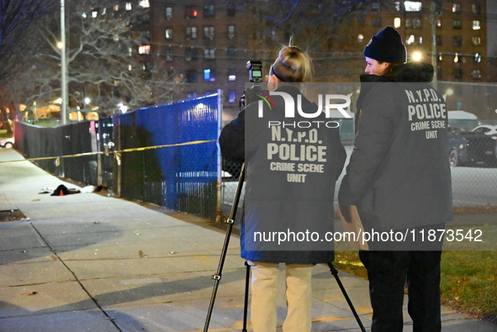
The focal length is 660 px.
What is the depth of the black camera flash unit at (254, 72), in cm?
435.9
